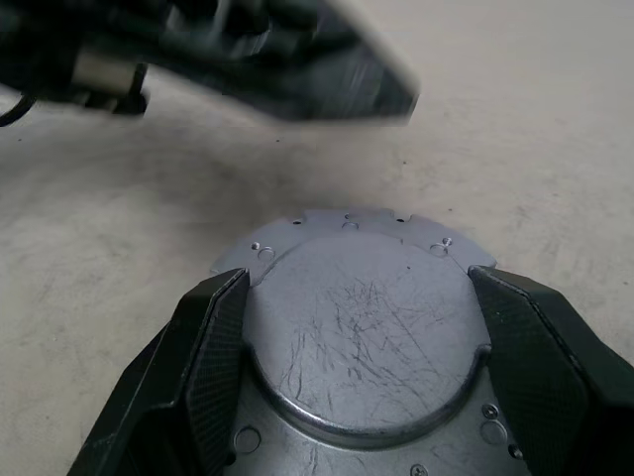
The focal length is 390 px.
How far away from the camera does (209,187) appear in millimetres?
177

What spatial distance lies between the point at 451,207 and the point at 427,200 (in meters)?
0.011

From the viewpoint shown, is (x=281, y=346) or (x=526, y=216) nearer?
(x=281, y=346)

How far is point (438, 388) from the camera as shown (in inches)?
3.27

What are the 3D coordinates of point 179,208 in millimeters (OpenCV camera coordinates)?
(-56, -12, 167)

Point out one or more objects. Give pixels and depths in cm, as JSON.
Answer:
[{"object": "grey round metal lid", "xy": [368, 327], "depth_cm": 9.5}]

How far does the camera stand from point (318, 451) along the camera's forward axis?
0.257 ft

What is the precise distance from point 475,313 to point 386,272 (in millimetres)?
24

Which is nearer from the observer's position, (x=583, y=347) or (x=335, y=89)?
(x=583, y=347)

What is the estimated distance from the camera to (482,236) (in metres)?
0.158

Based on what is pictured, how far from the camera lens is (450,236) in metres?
0.120

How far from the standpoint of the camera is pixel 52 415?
105 millimetres

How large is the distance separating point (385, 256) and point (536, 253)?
0.077 meters

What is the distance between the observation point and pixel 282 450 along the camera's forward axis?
0.079 meters

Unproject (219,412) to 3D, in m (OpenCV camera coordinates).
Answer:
(-0.017, 0.033, 0.073)

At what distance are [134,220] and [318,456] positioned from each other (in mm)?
122

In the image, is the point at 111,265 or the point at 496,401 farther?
the point at 111,265

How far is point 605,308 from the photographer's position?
132mm
